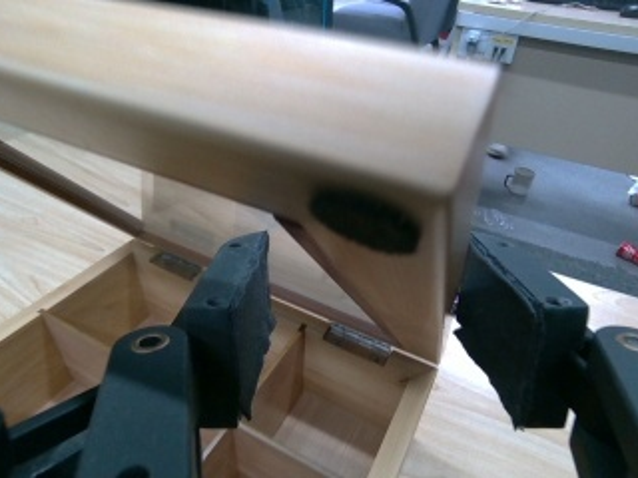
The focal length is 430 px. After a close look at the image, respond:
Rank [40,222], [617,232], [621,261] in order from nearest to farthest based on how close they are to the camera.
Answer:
1. [40,222]
2. [621,261]
3. [617,232]

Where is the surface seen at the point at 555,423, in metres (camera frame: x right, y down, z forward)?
(0.042, 0.032, 0.075)

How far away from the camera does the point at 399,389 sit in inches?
9.81

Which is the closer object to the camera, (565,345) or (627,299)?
(565,345)

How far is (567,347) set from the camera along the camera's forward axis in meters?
0.07

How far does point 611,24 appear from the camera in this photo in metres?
1.21

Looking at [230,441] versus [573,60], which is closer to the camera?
[230,441]

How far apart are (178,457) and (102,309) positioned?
283 millimetres

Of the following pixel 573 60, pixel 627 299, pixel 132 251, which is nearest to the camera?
pixel 132 251

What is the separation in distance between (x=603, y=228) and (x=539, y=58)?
2.577 feet

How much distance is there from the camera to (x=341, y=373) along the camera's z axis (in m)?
0.27

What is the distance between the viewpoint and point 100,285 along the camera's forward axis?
0.29m

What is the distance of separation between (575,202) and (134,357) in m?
2.15

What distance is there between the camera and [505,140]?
1522 mm

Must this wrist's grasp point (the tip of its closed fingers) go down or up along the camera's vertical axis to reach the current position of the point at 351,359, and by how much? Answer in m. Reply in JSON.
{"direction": "down", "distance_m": 0.064}

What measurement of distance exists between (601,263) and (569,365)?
1751 mm

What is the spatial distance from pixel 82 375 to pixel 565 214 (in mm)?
1927

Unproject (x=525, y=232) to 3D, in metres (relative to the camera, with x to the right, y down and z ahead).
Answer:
(0.808, -0.028, 1.672)

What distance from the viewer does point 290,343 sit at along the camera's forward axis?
9.95 inches

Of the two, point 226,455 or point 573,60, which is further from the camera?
point 573,60

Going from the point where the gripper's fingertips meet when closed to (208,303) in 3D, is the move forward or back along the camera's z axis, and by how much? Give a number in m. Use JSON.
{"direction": "back", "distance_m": 0.040}

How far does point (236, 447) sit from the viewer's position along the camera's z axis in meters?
0.22

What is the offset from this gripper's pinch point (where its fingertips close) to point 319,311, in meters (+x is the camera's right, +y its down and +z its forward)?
(-0.011, 0.038, 0.151)

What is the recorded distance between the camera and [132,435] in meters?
0.05

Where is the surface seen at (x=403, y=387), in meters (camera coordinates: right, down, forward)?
(0.049, 0.085, 0.247)

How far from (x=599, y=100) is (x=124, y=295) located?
149.3 cm

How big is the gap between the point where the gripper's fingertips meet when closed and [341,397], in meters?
0.20
